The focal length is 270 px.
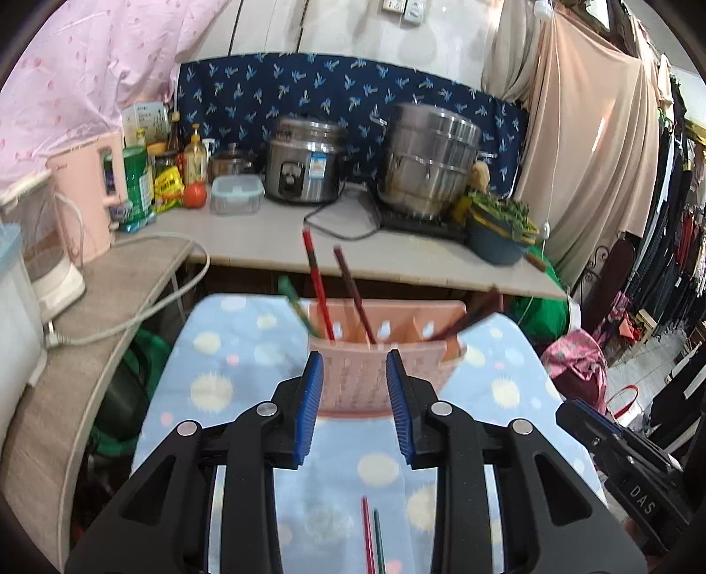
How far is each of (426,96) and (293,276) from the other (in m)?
0.843

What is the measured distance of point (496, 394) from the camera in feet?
1.237

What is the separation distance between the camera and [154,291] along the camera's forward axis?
346 mm

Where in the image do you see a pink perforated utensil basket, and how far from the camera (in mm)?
(379,353), 247 mm

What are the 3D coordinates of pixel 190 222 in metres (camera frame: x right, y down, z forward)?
(-0.422, -0.165, 0.598)

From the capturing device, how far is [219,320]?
0.421 metres

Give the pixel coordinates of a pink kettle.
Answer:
(84,199)

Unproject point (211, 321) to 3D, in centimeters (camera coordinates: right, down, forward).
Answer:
(-24.4, 6.0, 41.6)

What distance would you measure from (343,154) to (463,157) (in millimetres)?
353

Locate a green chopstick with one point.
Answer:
(379, 538)

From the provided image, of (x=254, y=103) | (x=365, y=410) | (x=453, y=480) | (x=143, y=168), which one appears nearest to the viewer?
(x=453, y=480)

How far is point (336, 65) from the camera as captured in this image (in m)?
0.728

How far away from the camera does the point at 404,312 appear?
31.0cm

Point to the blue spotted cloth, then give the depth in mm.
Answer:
(247, 380), 342 mm

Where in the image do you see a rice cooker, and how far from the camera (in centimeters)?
(305, 164), 68.7 centimeters

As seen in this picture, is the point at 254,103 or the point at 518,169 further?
the point at 518,169

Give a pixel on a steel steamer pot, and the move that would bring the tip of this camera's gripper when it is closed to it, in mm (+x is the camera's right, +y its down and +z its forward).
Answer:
[427,159], offset (192, -365, 505)

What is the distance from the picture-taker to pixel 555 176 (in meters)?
0.853

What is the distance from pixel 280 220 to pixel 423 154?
1.361ft

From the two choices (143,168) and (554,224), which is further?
(554,224)

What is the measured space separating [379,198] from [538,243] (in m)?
0.888

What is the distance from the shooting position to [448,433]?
6.7 centimetres

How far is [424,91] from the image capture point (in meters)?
0.805
